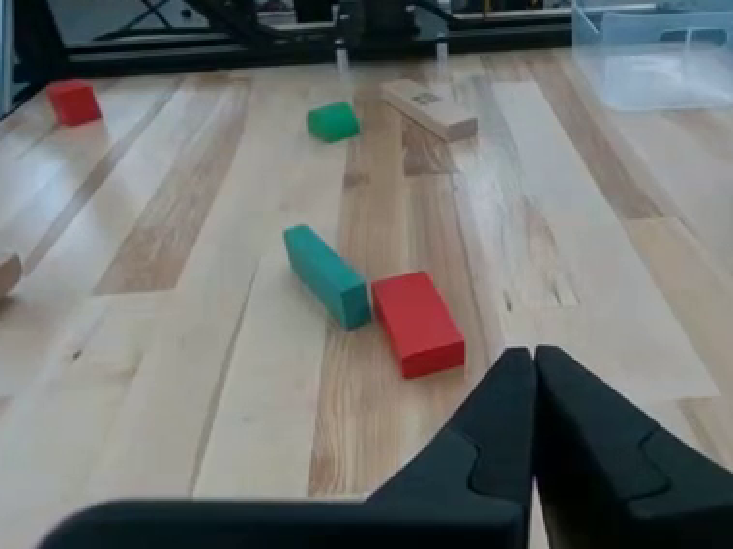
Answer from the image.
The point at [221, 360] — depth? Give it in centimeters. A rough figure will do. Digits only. 32
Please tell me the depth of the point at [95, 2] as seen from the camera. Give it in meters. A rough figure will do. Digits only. 1.04
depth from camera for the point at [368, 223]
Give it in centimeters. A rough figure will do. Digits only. 41
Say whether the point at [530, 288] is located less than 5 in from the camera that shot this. no
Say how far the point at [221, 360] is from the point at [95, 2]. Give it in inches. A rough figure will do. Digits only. 37
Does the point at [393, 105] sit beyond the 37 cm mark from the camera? yes
